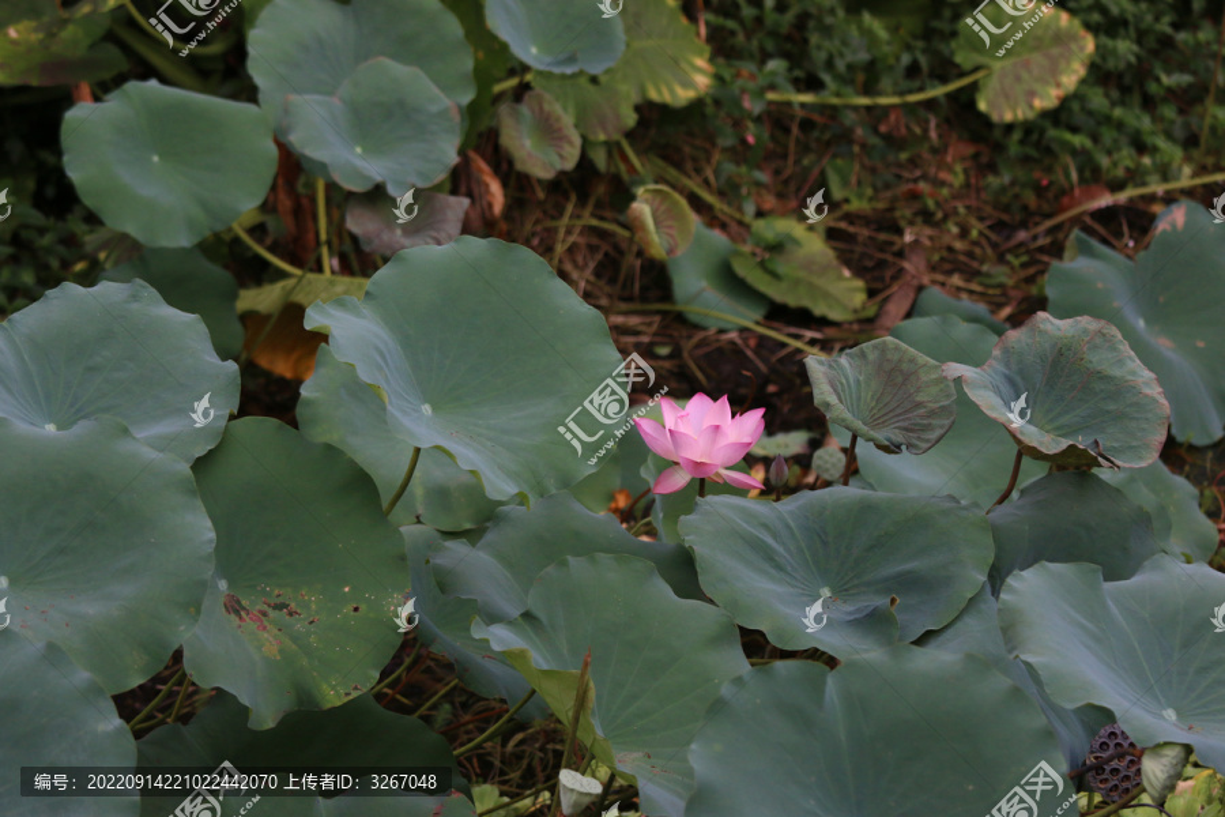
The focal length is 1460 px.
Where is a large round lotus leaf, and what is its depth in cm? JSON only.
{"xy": [481, 358], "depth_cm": 207.0}
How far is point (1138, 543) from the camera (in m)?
1.991
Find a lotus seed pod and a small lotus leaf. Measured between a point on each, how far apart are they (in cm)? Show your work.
Lotus seed pod: at (1116, 768), depth ~ 184.3 cm
Small lotus leaf: at (839, 565), depth ~ 193.8 cm
Difference in the image plane ~ 41.6 cm
Depth difference = 193.8 - 184.3 = 9.5 cm
Total distance = sqrt(difference in the image plane**2 + depth difference**2) = sqrt(41.6**2 + 9.5**2) = 42.7 cm
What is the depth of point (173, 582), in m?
1.706
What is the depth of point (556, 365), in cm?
206.2
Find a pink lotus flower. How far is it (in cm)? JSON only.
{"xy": [701, 441], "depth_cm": 194.4}
